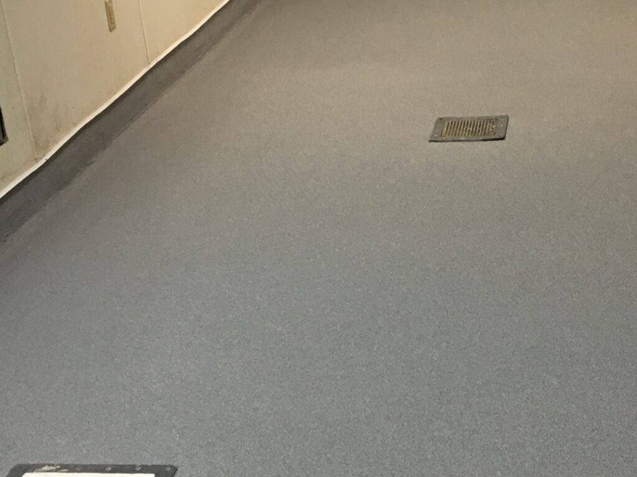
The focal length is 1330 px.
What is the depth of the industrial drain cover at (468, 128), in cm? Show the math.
Opposite edges: (432, 129), (507, 126)
Actual size ≈ 28.4 cm
Apparent size = √((507 - 432)² + (129 - 126)²) = 75 px
Distance from the camera = focal length × actual size / apparent size = 1330 × 28.4 / 75 = 503.6 cm
